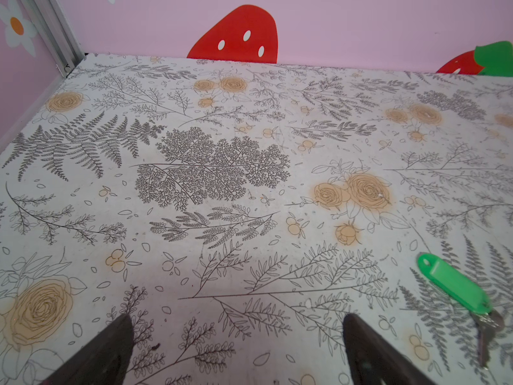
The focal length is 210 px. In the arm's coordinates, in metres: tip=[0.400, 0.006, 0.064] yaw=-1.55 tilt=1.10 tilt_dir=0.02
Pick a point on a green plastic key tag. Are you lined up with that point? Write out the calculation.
Green plastic key tag: at (446, 277)
Spot straight below the gripper: (236, 342)
Error right in the image ~ 0.160 m
Error up in the image ~ 0.039 m
Image right, in the arm's axes = (cos(yaw), sin(yaw)) = (cos(-1.55), sin(-1.55)) = (0.021, -1.000)
Image up, in the arm's axes = (-sin(yaw), cos(yaw)) = (1.000, 0.021)
Move = error right * image right + error up * image up = 0.160 * (0.021, -1.000) + 0.039 * (1.000, 0.021) = (0.042, -0.159) m
Goal = tip + move = (0.400, 0.006) + (0.042, -0.159) = (0.442, -0.153) m
Distance to move = sqrt(0.042**2 + (-0.159)**2) = 0.164 m
Lined up (within 0.02 m)? 0.164 >= 0.02, so no
